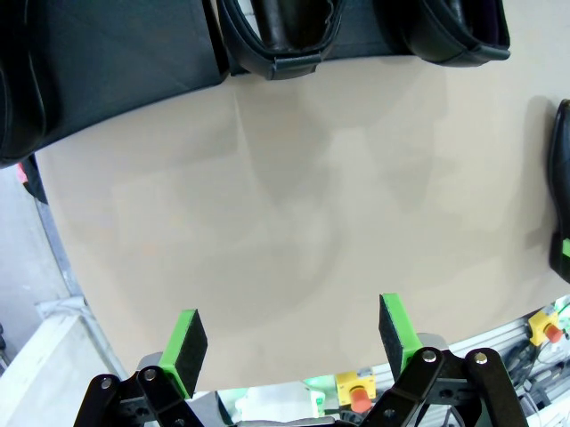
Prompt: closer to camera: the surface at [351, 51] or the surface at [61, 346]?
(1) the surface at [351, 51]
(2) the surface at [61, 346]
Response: 1

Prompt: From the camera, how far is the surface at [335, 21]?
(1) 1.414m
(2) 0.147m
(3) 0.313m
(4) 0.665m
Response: 2

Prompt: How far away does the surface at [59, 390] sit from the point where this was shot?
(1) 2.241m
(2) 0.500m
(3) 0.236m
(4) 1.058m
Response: 4

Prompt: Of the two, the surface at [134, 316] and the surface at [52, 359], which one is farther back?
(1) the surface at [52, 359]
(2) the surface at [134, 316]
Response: 1

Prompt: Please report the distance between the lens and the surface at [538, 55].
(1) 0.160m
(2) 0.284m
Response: 2

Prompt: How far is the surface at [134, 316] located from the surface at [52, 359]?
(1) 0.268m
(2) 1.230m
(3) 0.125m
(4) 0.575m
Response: 2

